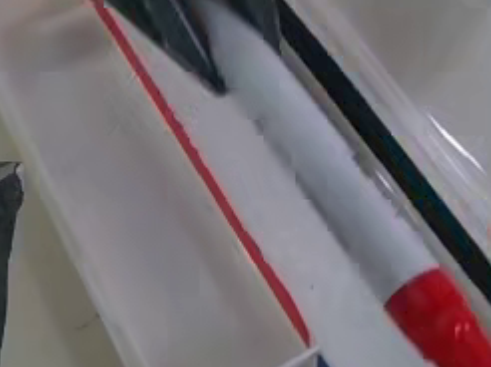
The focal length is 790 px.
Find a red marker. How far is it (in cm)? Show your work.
Pixel: (338, 184)
Edge pixels: (334, 233), (382, 198)
Apparent size = sqrt((382 - 334)^2 + (233 - 198)^2) = 59 px
Physical size ≈ 1.2 cm
Depth = focal length * physical size / apparent size = 790 * 1.2 / 59 = 16.1 cm
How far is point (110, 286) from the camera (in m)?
0.20
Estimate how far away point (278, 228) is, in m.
0.21
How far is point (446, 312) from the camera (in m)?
0.15
